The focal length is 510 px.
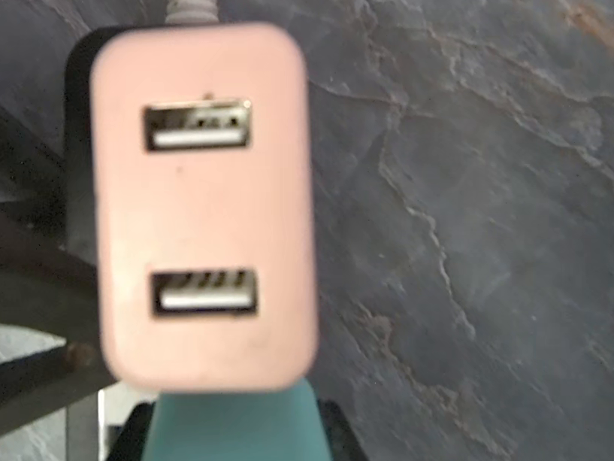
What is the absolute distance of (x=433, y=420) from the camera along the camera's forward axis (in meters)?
0.146

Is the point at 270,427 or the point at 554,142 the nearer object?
the point at 270,427

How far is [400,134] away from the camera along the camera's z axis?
13.5 centimetres

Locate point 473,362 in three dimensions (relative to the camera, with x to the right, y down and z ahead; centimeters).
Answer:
(4.1, 3.0, 14.5)

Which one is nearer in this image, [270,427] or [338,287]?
[270,427]

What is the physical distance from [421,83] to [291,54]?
86 millimetres

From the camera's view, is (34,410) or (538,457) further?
(538,457)

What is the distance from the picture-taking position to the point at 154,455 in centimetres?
6.9

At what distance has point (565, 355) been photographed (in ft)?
0.480

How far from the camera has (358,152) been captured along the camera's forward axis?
135 millimetres

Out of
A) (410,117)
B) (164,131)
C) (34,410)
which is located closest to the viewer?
(164,131)

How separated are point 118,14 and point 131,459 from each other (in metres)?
0.100

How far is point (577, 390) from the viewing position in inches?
5.82

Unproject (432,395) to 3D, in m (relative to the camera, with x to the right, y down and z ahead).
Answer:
(0.030, 0.038, 0.145)

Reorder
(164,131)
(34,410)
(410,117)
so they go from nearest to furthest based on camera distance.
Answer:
(164,131) < (34,410) < (410,117)

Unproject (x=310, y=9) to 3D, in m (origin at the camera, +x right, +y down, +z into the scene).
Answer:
(0.001, -0.055, 0.129)

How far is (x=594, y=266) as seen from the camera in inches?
5.67

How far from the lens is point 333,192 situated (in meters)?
0.136

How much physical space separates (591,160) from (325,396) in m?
0.088

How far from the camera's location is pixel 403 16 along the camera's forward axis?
0.131 metres

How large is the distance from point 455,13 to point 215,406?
10.7 cm

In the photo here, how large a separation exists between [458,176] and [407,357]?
0.150 feet

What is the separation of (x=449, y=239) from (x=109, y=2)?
0.107 meters
